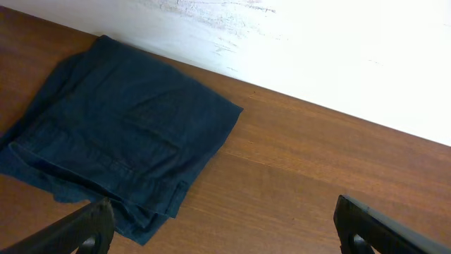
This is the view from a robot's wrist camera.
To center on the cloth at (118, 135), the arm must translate left.
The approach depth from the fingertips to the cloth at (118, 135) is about 22.8 centimetres.
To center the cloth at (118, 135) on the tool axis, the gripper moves 16.1 centimetres to the left and 8.7 centimetres down.
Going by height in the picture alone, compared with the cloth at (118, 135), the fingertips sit lower.
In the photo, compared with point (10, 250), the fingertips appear higher.
